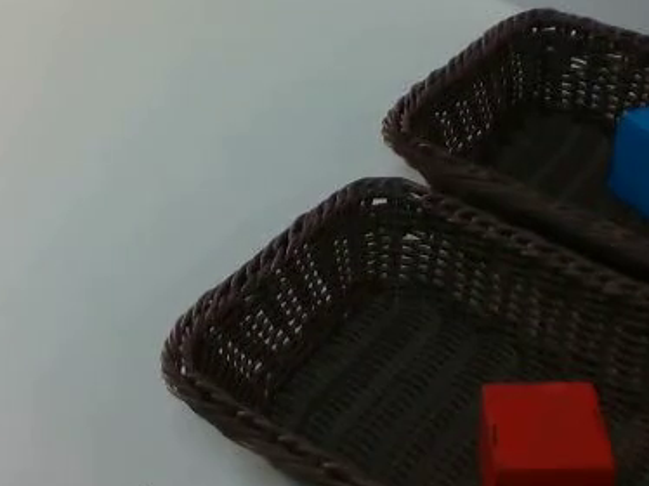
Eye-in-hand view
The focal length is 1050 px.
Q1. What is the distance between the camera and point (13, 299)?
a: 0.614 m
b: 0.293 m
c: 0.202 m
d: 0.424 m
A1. a

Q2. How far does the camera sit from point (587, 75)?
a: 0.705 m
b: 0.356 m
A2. a

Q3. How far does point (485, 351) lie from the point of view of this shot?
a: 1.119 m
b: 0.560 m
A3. b

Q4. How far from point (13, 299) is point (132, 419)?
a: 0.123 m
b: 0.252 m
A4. a

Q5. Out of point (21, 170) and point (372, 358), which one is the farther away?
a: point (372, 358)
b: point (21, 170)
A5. b

